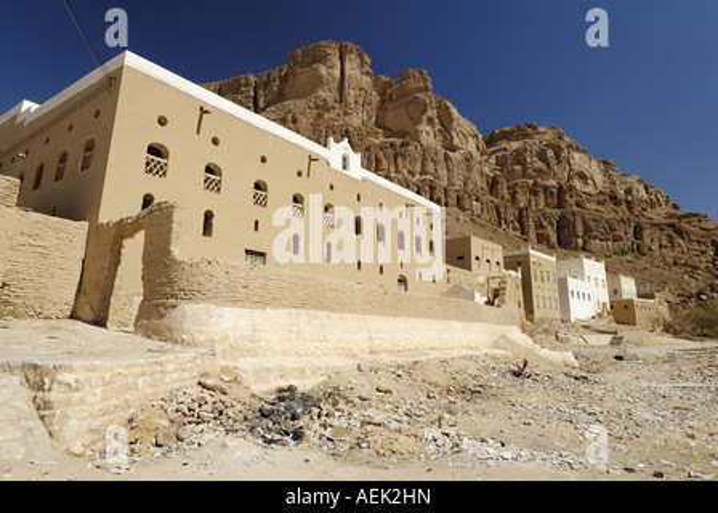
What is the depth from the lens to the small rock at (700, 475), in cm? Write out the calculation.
Opposite edges: (687, 474), (716, 477)
Actual size across the view ~ 41.3 cm
Size in the image = sqrt((716 - 687)**2 + (477 - 474)**2) = 29 px
Focal length ~ 420 px
Distance = focal length * actual size / size in the image = 420 * 41.3 / 29 = 598.1 cm
